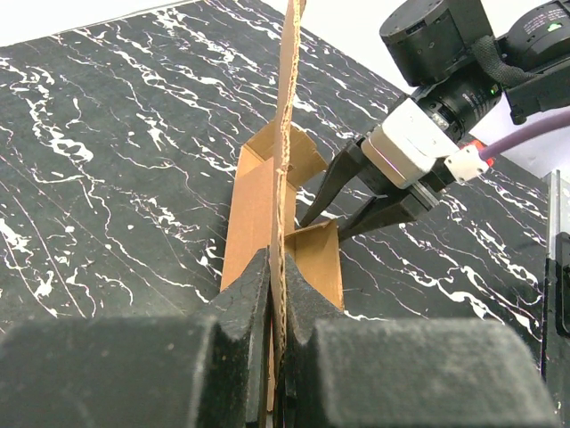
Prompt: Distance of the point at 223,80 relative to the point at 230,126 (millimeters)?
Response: about 100 mm

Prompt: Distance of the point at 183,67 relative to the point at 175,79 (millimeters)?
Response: about 34 mm

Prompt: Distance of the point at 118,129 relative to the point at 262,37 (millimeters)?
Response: about 356 mm

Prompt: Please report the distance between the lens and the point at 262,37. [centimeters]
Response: about 61.8 cm

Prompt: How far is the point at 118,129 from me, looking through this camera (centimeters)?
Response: about 38.3 cm

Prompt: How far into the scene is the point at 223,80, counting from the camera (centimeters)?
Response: about 50.2 cm

